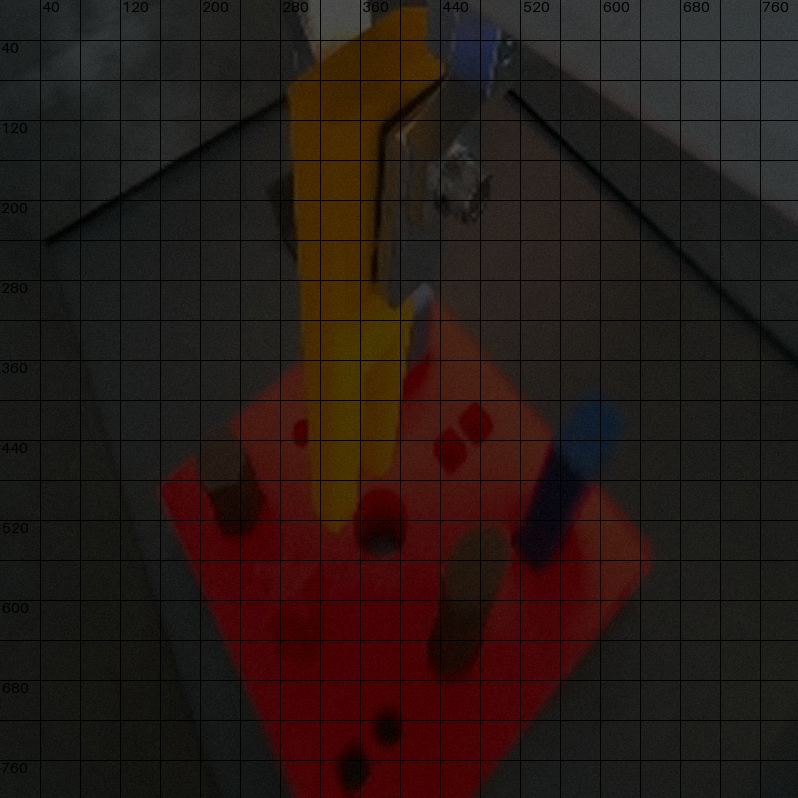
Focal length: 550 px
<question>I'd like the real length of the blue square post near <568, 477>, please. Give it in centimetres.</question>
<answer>Somewhere around 10 cm.</answer>
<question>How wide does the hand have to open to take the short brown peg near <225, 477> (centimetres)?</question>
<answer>I'd say 3 cm.</answer>
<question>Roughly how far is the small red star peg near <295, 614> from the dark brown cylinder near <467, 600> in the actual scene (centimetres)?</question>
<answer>It comes to 10 cm.</answer>
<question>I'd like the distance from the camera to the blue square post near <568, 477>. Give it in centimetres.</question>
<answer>Roughly 26 cm.</answer>
